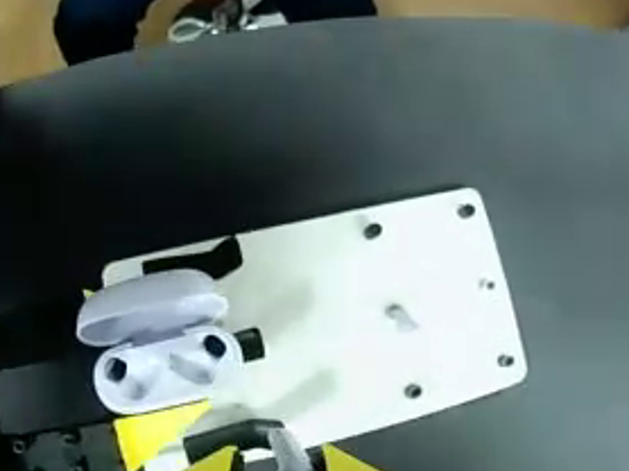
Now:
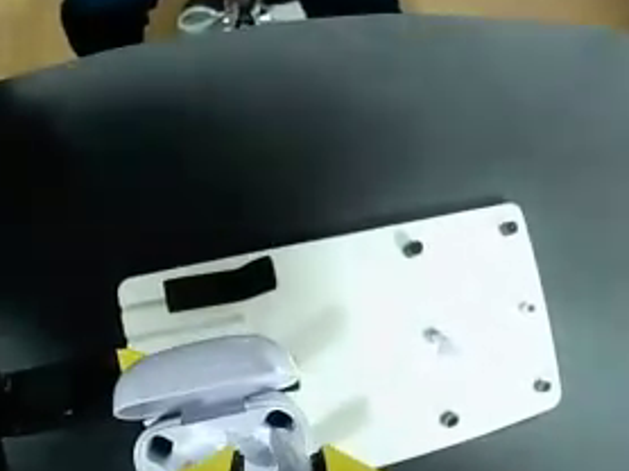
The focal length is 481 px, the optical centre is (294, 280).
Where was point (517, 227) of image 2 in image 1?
[474, 209]
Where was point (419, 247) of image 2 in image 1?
[379, 229]
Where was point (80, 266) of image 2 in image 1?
[68, 253]
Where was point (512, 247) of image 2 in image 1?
[471, 229]
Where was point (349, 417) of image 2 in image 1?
[316, 388]
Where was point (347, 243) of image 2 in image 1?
[311, 226]
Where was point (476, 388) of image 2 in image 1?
[439, 361]
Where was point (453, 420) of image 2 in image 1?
[416, 391]
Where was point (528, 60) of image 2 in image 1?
[489, 55]
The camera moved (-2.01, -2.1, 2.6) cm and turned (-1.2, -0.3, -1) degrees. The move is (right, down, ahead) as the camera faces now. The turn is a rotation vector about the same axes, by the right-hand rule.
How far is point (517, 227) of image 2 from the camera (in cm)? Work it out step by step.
In image 1: (474, 209)
Lens distortion: too large to triangulate
Estimated depth ≈ 32.8 cm
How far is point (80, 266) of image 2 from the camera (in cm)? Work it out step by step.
In image 1: (68, 253)
Lens distortion: too large to triangulate
Estimated depth ≈ 31.1 cm
